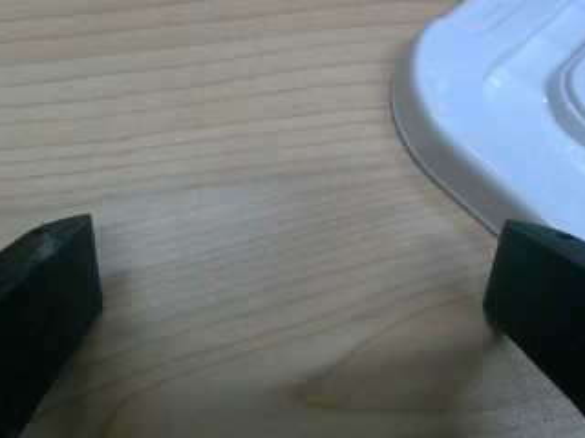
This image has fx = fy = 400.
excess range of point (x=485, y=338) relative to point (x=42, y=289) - 36 mm
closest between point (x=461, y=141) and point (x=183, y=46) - point (x=461, y=141)
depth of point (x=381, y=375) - 94 mm
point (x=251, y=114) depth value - 122 mm
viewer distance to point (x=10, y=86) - 119 mm
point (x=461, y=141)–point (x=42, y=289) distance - 101 mm
